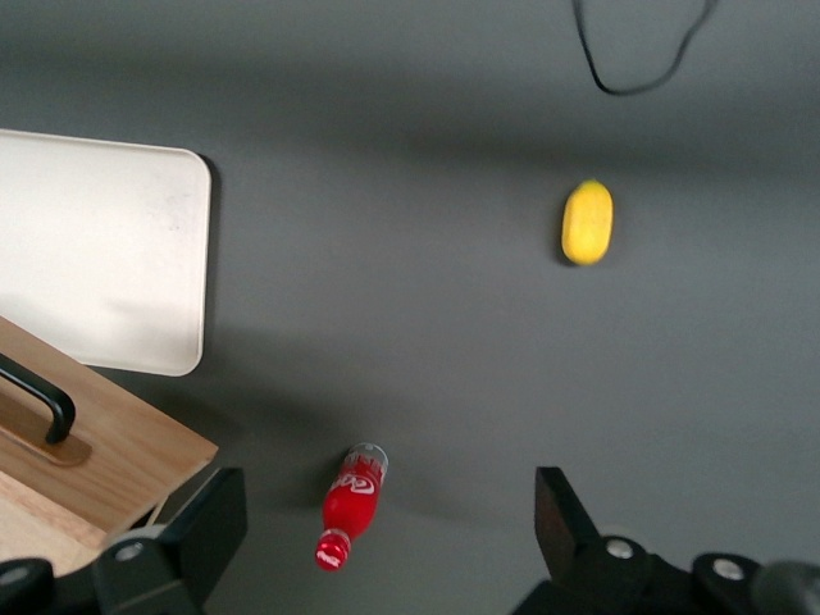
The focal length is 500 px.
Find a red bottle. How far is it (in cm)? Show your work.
Pixel: (349, 506)
Edge pixels: (324, 499), (374, 516)
Apparent size = sqrt((374 - 324)**2 + (516 - 499)**2) = 53 px
True size ~ 5.3 cm
Depth = focal length * true size / apparent size = 500 * 5.3 / 53 = 50.0 cm
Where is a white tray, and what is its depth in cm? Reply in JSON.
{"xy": [90, 245], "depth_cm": 58.8}
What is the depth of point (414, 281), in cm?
57.5
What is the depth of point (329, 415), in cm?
60.2
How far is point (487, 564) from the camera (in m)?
0.62
